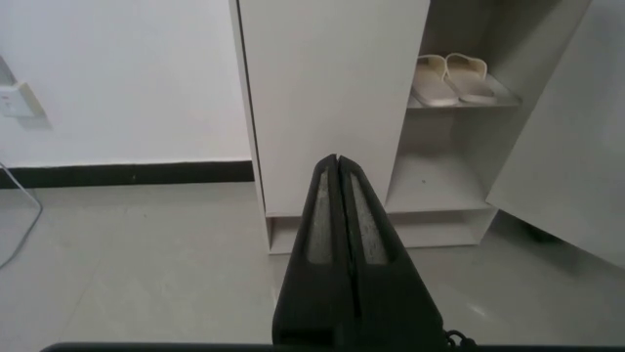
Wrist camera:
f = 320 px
**What's the z-distance of the spot at (151, 272) from the camera?
(A) 81.5 cm (B) 41.2 cm**
(A) 81.5 cm

**How far off is the spot at (590, 191) from whoever took this picture?
(A) 21.1 cm (B) 61.5 cm (C) 36.0 cm**
(B) 61.5 cm

**Is the spot at (545, 217) less than 50 cm from the camera?
(A) No (B) Yes**
(A) No

**How far off is the spot at (229, 116) from whoever took this picture?
(A) 183.0 cm (B) 90.8 cm (C) 45.1 cm (D) 22.4 cm**
(B) 90.8 cm

**what is distance of the spot at (182, 114) to the camera
(A) 89.7 cm (B) 47.2 cm (C) 13.1 cm (D) 24.8 cm**
(A) 89.7 cm

**Is it the spot at (160, 31) or the spot at (281, 122) that's farther from the camera?
(A) the spot at (160, 31) (B) the spot at (281, 122)**
(A) the spot at (160, 31)

